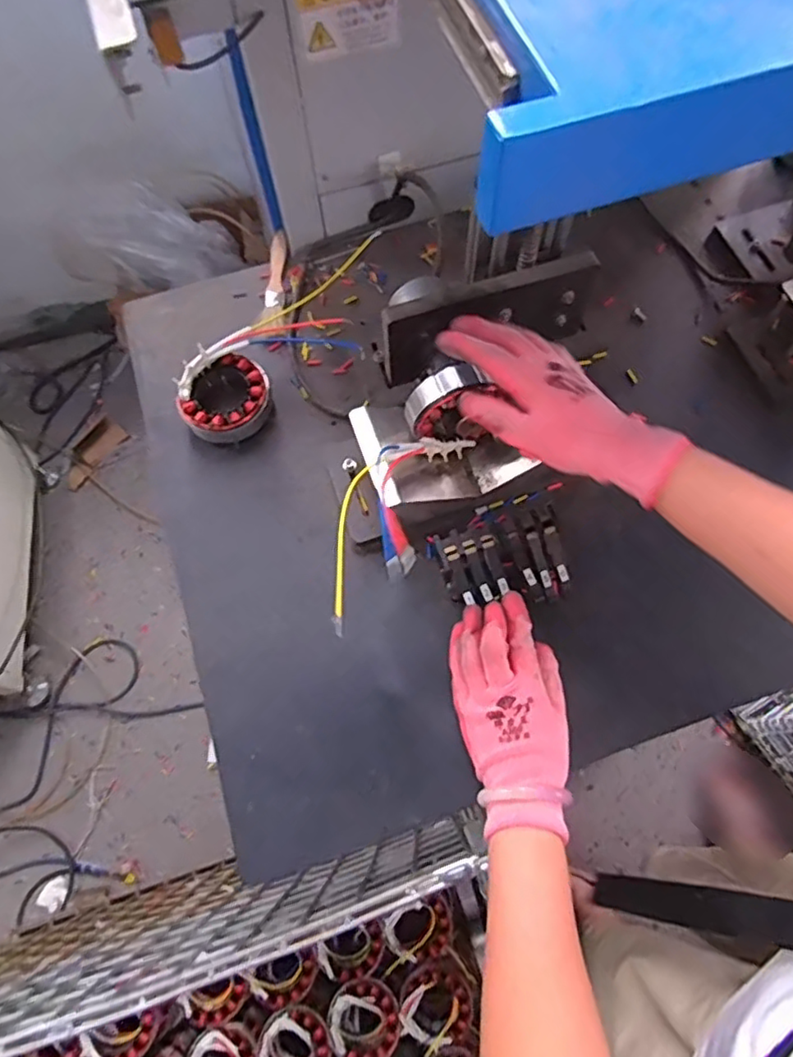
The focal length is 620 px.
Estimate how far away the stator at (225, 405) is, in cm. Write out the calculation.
Edge pixels: (175, 402), (273, 401)
Physical size ≈ 9.7 cm
Size in pixels = √((273 − 175)² + (402 − 401)²) = 98 px
Distance = focal length × physical size ÷ size in pixels = 620 × 9.7 ÷ 98 = 61.4 cm
